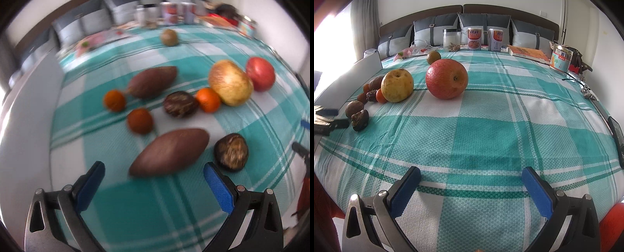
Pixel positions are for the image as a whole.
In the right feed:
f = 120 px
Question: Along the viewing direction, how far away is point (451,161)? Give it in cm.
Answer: about 11.7 cm

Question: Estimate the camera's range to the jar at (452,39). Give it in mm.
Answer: about 421 mm

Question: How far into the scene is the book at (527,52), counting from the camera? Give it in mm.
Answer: about 439 mm

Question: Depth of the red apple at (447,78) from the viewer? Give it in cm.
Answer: about 15.2 cm

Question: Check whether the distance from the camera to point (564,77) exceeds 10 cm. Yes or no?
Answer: yes

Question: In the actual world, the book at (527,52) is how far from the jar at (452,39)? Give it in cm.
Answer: about 36.5 cm

